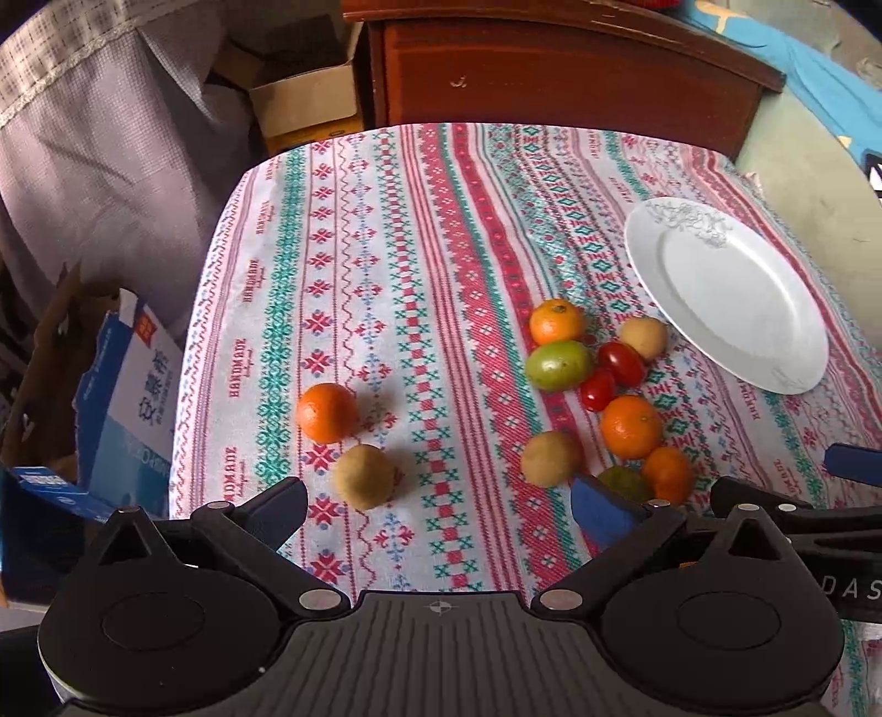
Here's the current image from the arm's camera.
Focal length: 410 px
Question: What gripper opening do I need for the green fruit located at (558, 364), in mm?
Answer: About 26 mm.

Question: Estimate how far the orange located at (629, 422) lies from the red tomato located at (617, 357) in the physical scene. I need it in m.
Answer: About 0.05 m.

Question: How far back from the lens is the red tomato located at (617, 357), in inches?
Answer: About 9 in.

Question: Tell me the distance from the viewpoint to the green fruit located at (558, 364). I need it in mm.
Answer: About 209 mm.

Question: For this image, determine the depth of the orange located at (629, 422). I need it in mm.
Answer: About 194 mm.

